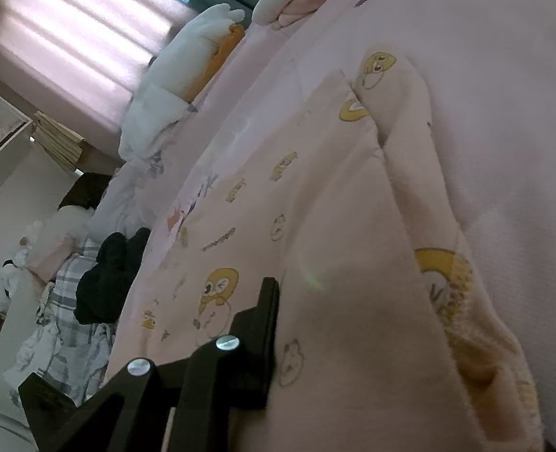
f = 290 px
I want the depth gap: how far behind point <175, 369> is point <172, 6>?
~930 millimeters.
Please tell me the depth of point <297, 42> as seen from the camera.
~346 millimeters.
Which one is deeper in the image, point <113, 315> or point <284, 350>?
Point <113, 315>.
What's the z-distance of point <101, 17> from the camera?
~969 millimeters.
